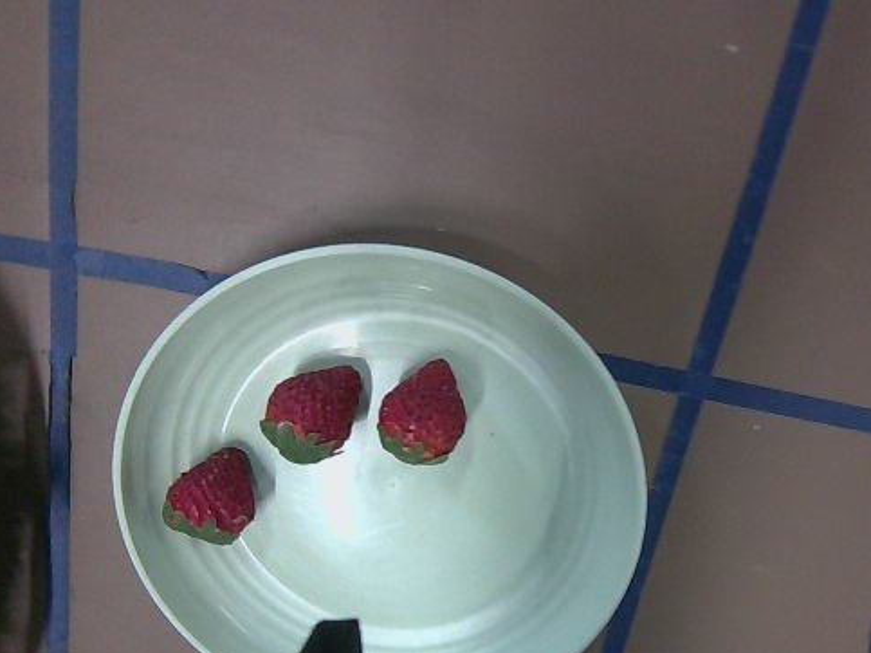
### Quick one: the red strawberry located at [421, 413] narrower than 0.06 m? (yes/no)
yes

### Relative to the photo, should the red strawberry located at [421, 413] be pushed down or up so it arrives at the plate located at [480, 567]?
down

